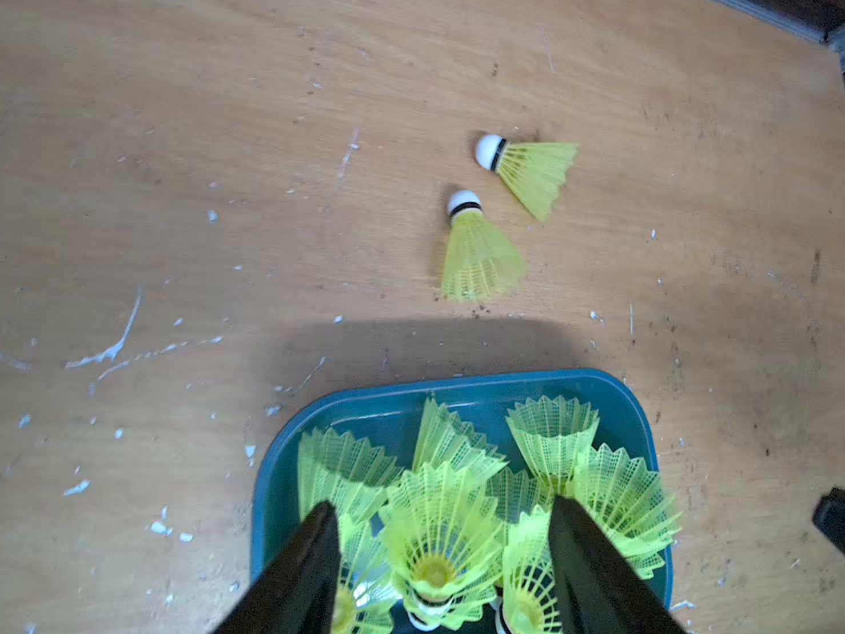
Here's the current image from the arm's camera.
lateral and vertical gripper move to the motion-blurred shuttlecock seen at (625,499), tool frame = 11.9 centimeters to the right, then 12.4 centimeters down
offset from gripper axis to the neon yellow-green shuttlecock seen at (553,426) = 7.9 centimeters to the right, then 10.0 centimeters down
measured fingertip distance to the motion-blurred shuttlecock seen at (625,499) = 19.8 centimeters
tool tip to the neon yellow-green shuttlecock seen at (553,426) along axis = 13.2 centimeters
